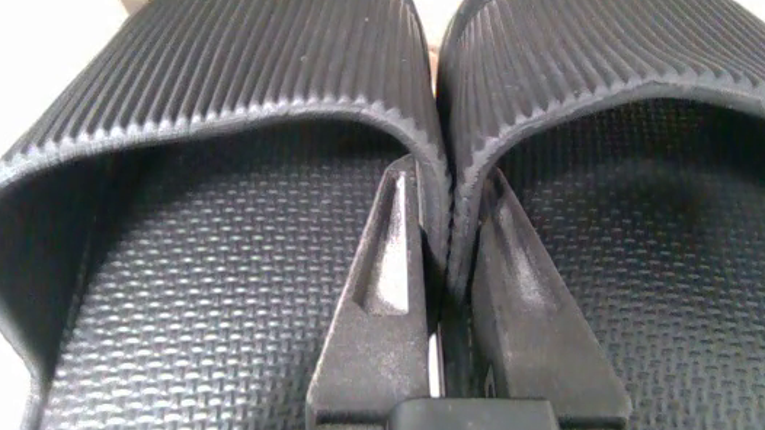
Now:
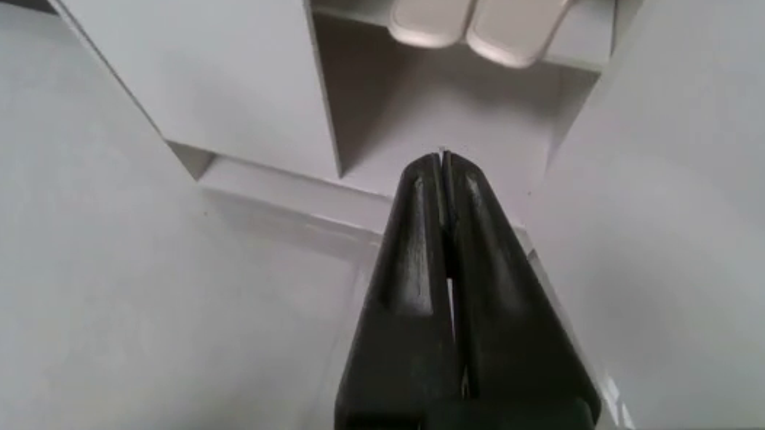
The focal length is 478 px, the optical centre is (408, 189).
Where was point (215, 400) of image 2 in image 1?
out of view
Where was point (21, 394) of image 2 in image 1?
out of view
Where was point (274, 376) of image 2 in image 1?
out of view
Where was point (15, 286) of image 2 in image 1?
out of view
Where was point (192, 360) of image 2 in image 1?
out of view
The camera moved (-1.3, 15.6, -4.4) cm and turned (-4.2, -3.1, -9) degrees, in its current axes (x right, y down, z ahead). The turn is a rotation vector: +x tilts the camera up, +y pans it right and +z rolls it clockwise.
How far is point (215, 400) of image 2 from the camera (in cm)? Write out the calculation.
Same point in image 1: out of view, so can't triangulate
Estimated depth ≈ 71.0 cm
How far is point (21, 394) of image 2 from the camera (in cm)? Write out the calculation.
Same point in image 1: out of view, so can't triangulate
Estimated depth ≈ 71.3 cm
